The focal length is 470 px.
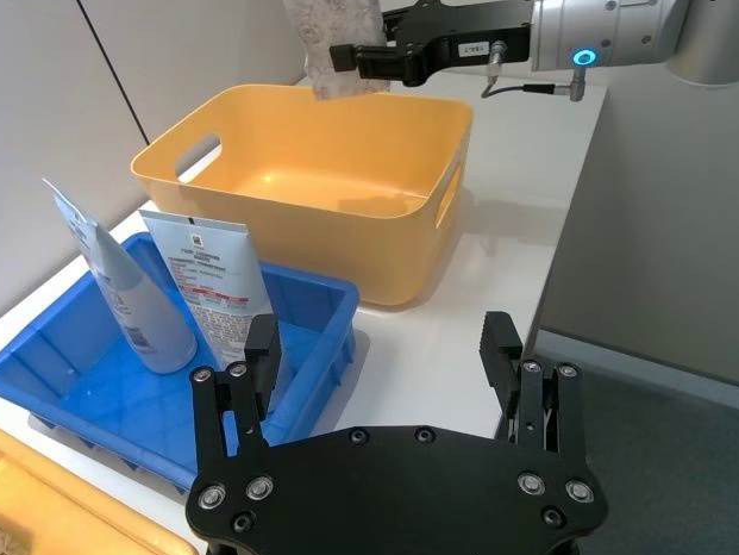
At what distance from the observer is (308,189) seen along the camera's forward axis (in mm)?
584

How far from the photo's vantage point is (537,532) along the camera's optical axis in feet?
0.32

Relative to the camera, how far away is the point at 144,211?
10.87 inches

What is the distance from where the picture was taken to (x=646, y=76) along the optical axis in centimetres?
71.0

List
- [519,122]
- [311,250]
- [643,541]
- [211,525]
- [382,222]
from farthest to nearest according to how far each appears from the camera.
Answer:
[643,541]
[519,122]
[311,250]
[382,222]
[211,525]

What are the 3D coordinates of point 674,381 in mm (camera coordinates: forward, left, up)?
(1131, -738, -252)

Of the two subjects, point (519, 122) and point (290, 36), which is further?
point (290, 36)

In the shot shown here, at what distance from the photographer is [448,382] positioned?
0.39 meters

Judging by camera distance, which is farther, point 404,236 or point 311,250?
point 311,250

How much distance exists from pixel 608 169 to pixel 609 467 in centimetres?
65.1

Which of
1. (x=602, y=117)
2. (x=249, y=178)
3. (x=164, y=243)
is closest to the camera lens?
(x=164, y=243)

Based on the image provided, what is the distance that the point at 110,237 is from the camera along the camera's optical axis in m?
0.30

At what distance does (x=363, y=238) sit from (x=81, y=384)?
28.6cm

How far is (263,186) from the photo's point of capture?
1.965 ft

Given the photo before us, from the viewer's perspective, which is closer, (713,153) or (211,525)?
(211,525)

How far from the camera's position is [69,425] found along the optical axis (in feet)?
1.01

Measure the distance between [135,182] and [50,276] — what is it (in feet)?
0.51

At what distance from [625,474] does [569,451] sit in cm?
109.0

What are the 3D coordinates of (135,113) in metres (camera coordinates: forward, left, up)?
(0.570, 0.290, 0.202)

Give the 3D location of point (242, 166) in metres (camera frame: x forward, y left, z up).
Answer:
(0.587, 0.160, 0.140)

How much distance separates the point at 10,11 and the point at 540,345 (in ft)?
3.98

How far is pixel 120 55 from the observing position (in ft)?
1.73

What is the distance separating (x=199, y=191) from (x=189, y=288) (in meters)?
0.14
